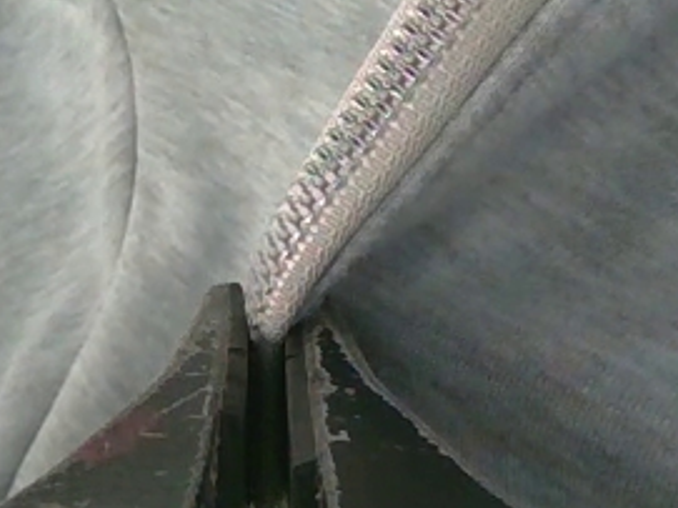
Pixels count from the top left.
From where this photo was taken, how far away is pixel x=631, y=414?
16 centimeters.
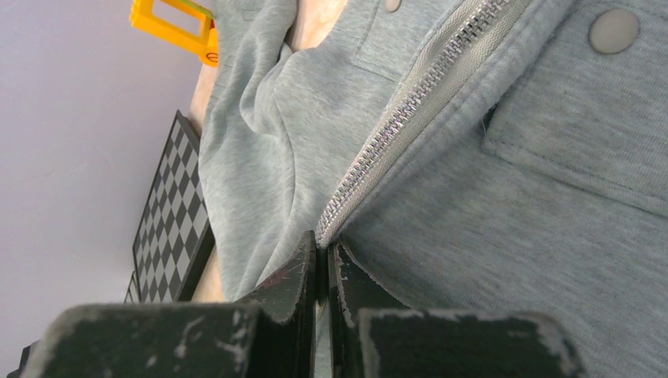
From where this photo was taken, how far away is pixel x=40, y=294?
63 centimeters.
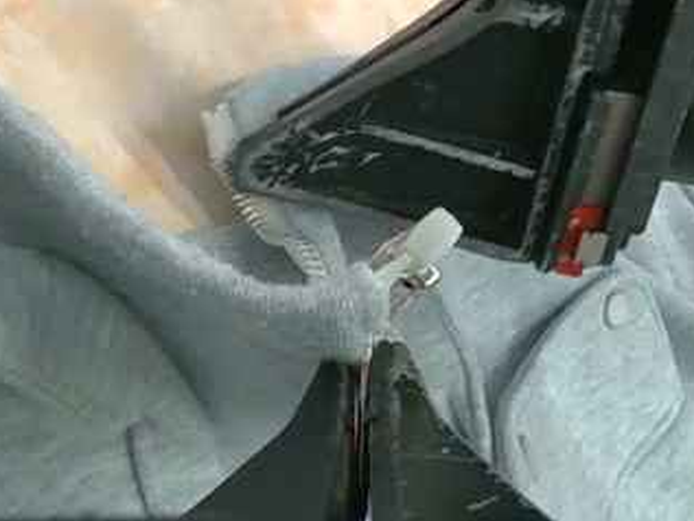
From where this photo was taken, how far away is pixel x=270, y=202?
27 centimeters.
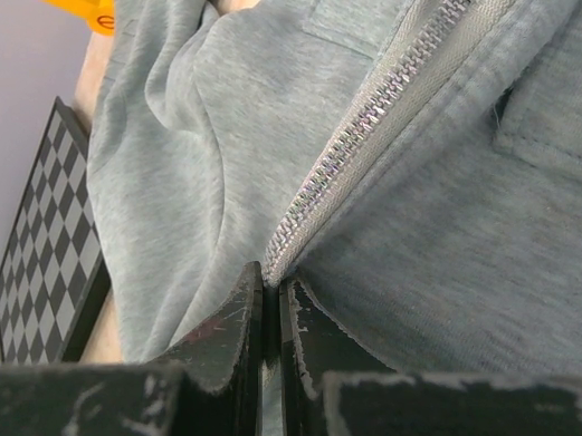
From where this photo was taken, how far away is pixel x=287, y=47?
28 centimeters.
